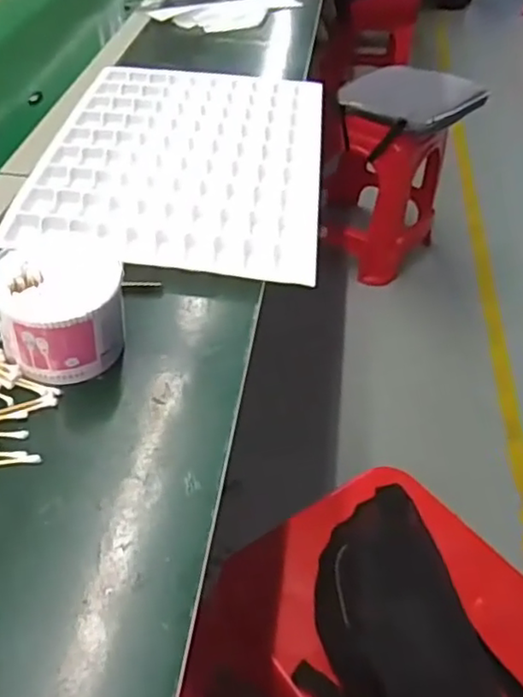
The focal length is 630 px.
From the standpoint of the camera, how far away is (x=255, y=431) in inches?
53.61

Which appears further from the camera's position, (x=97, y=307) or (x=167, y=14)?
(x=167, y=14)

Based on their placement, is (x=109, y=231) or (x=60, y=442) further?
(x=109, y=231)

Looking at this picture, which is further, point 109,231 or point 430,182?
point 430,182

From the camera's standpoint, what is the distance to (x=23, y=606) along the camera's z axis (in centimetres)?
38.3

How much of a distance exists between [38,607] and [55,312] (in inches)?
8.40

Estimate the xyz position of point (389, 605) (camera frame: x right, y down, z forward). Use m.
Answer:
(0.123, 0.254, 0.641)

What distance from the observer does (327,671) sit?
0.637 metres

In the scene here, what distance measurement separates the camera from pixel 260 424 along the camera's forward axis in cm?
136.8

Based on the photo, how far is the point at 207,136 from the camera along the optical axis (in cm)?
81.9

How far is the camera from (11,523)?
16.24 inches

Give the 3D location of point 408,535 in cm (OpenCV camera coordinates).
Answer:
(15.3, 20.1, 70.0)

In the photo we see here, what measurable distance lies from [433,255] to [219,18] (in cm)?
109.9

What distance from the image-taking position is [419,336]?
1463 millimetres

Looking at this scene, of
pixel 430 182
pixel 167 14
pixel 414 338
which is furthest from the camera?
pixel 430 182

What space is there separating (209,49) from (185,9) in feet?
0.470

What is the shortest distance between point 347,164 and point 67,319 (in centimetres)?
180.2

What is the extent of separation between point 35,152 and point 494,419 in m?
1.084

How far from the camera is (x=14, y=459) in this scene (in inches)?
17.64

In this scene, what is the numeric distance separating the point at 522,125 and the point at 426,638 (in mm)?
2308

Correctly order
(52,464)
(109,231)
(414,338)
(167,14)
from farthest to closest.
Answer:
(414,338) > (167,14) > (109,231) > (52,464)

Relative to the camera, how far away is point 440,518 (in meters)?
0.787

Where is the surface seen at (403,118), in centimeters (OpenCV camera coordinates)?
(33.8, -56.1, 161.9)
